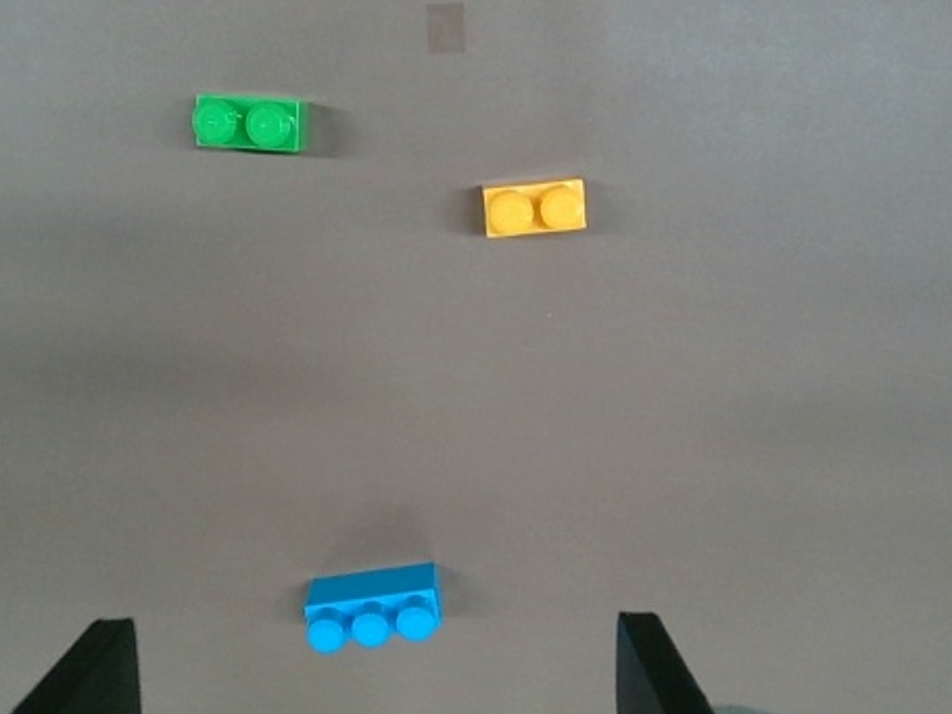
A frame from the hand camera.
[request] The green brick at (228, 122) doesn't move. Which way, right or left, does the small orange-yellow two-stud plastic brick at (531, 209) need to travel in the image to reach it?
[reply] Left.
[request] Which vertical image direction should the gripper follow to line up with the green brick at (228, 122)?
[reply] Up.
